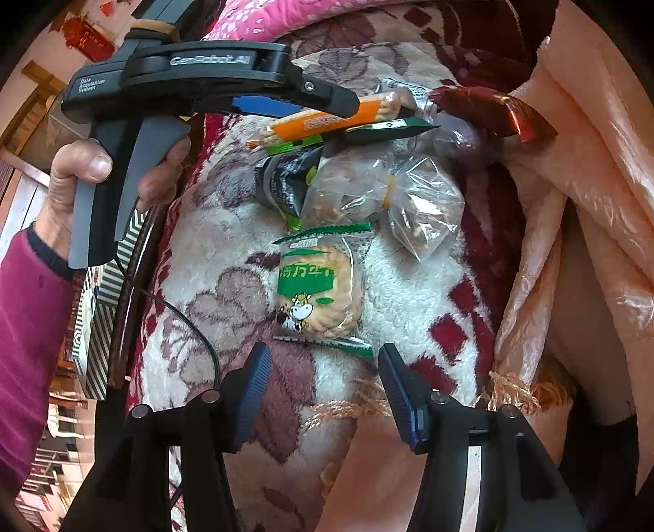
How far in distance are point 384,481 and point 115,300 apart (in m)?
0.382

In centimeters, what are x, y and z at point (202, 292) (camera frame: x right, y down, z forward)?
(-10.5, 0.9, 20.1)

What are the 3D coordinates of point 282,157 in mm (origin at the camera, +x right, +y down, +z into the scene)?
(-27, -82, 150)

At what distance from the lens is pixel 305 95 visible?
101 mm

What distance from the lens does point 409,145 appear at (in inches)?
4.91

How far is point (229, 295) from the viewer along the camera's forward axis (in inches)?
7.29

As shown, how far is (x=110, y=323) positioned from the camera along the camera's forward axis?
262 millimetres

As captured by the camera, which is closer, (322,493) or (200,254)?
(322,493)

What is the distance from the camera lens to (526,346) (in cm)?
9.7

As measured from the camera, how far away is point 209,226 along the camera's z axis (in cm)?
22.3

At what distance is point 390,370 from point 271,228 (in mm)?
138

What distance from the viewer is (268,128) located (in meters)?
0.164

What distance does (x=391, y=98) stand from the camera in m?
0.138

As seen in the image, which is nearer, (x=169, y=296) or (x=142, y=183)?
(x=142, y=183)

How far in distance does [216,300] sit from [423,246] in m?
0.157

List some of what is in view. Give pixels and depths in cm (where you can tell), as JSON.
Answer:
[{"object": "green-and-clear biscuit packet", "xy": [319, 287]}, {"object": "floral blanket", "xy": [229, 303], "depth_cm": 18.3}]

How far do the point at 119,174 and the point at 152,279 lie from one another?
231 millimetres

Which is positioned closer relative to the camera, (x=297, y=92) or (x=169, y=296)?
(x=297, y=92)
